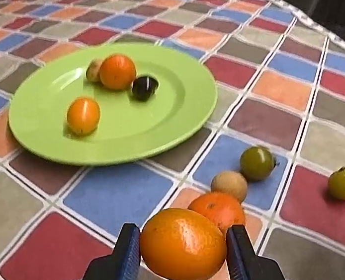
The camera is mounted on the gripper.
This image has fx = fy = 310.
What distance is the tan round fruit at <229, 183> from the camera at? Round it. Don't use digits.
Answer: Twenty-one centimetres.
Measure the straight-line distance from the tan round fruit at <229, 183> to the green plate at <47, 126>. Round it. Don't use digits.
Answer: Eighteen centimetres.
Does the green plate at <47, 126> or pixel <138, 203> sit farther from the camera?
Answer: The green plate at <47, 126>.
